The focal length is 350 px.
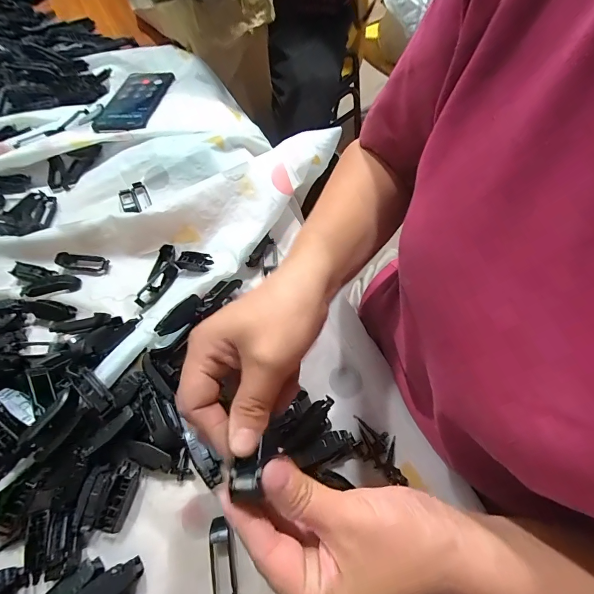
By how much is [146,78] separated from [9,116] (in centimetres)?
19.5

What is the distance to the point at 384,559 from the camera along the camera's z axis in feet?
0.541

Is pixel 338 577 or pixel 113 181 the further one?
pixel 113 181

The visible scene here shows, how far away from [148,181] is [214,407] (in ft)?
1.192

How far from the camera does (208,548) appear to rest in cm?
27.2

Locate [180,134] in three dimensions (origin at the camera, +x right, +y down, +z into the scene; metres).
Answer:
(-0.154, -0.216, 0.466)

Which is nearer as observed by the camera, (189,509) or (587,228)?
(587,228)

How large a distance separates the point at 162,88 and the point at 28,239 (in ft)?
1.002

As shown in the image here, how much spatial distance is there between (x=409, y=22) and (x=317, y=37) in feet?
1.216

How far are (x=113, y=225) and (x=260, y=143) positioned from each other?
0.237m

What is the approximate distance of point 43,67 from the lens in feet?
1.706

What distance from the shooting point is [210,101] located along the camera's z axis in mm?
523

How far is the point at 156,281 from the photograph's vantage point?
380 mm

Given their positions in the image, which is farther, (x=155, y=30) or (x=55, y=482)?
(x=155, y=30)

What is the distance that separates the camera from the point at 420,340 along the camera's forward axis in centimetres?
23.6

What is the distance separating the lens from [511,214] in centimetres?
16.7

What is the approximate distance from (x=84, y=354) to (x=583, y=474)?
358 mm

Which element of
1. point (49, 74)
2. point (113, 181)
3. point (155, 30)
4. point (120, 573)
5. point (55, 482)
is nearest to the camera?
point (120, 573)

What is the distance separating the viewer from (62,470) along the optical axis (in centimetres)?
28.6

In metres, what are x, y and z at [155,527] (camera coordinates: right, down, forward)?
(-0.114, 0.186, 0.282)

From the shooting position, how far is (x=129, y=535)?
0.279 m

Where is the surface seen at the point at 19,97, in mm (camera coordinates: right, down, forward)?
(-405, -291, 511)

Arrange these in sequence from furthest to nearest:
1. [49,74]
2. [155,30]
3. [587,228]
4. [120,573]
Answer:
[155,30]
[49,74]
[120,573]
[587,228]
